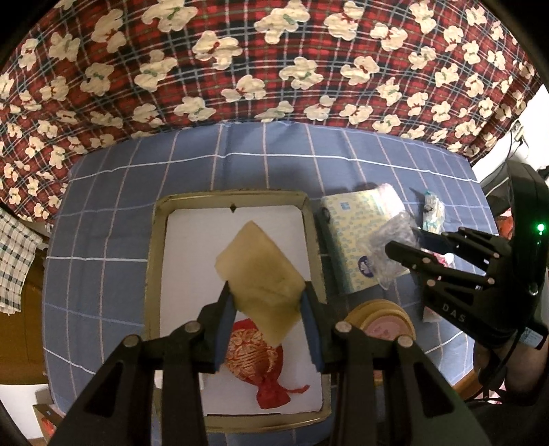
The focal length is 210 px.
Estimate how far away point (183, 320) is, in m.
0.229
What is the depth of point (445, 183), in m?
0.383
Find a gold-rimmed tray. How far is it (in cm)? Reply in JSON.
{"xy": [156, 260], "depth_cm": 23.8}
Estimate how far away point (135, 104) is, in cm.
26.7
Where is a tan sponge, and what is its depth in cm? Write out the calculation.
Pixel: (259, 277)
Edge pixels: (236, 307), (289, 260)
Apparent size = √((289 - 236)² + (307 - 260)²) = 71 px
Actual size ≈ 4.0 cm
Distance = focal length × actual size / apparent size = 210 × 4.0 / 71 = 11.8 cm
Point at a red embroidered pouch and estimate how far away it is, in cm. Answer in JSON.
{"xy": [255, 357], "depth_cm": 18.9}
